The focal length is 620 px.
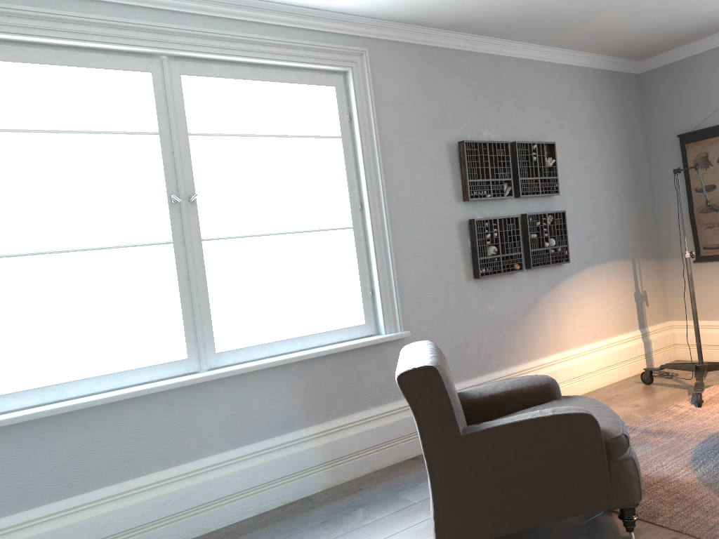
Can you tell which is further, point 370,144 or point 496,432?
point 370,144

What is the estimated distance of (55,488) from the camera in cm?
275

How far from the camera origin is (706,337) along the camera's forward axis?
546 cm

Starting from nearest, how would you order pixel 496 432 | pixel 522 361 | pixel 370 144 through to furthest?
pixel 496 432 < pixel 370 144 < pixel 522 361

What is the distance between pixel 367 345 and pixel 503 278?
4.41ft

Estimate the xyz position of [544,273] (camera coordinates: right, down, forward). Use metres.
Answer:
(1.42, 0.06, 4.77)

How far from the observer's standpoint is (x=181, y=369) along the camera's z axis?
3.15m

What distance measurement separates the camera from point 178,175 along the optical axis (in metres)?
3.20

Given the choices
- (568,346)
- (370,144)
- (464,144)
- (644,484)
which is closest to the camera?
(644,484)

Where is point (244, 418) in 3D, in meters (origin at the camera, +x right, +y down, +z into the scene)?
(-0.61, 0.81, 3.28)

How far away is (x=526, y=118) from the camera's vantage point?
4.78 metres

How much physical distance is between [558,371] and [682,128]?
2528 mm

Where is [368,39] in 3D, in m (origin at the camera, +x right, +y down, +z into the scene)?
(0.06, -1.43, 3.95)

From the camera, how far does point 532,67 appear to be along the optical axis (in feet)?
16.0

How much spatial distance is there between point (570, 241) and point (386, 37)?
221 cm

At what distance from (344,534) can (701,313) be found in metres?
4.15

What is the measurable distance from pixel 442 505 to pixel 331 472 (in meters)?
1.17

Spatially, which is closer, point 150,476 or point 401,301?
point 150,476

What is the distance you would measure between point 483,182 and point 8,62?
2928 mm

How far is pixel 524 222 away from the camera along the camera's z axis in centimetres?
461

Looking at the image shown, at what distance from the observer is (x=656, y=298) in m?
5.65

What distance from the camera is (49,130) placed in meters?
2.88

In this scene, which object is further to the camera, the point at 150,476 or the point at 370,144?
the point at 370,144
